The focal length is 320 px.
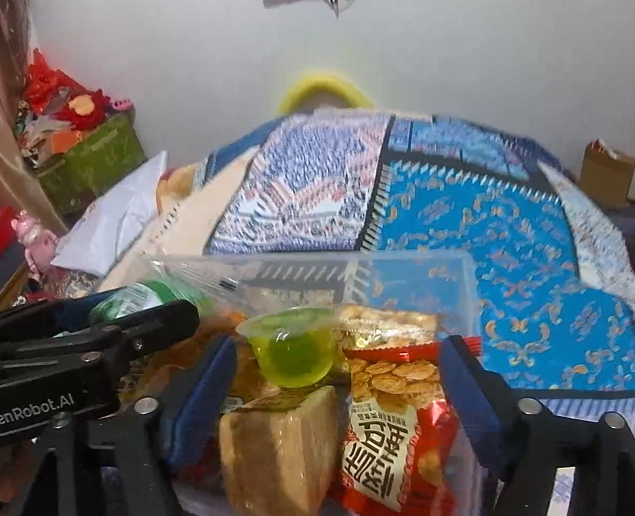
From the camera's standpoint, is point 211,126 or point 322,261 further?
point 211,126

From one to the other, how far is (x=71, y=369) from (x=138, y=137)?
1778 millimetres

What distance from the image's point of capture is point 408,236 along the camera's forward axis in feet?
0.974

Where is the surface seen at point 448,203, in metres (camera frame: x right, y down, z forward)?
(0.137, -0.058, 0.318)

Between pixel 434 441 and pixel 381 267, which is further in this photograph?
pixel 381 267

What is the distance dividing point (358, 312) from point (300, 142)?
0.919 ft

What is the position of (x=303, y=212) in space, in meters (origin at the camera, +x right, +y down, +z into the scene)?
(-0.015, -0.049, 0.346)

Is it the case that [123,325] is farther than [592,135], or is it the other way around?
[592,135]

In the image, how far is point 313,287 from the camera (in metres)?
0.268

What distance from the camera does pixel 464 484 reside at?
9.8 cm

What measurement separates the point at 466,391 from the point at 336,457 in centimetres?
9.3

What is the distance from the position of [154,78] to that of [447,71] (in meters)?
1.257

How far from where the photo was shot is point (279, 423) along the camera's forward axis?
115 mm

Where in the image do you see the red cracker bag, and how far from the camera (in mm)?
(392,441), 126 mm

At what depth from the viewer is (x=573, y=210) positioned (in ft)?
0.977

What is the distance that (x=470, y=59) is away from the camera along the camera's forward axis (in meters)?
0.889

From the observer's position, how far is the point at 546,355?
180mm

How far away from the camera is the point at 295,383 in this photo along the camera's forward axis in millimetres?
159
